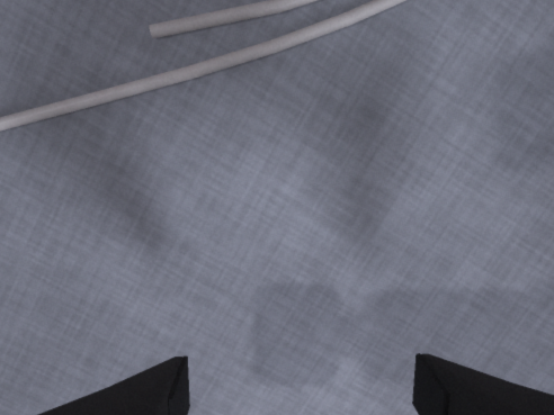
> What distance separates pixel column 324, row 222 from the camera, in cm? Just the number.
14.5
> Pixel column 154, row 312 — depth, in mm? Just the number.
149
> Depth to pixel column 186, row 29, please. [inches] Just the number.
5.2
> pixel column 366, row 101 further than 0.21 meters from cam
Nope.
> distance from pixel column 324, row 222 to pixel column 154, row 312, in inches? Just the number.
2.7
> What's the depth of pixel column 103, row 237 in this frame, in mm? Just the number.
144
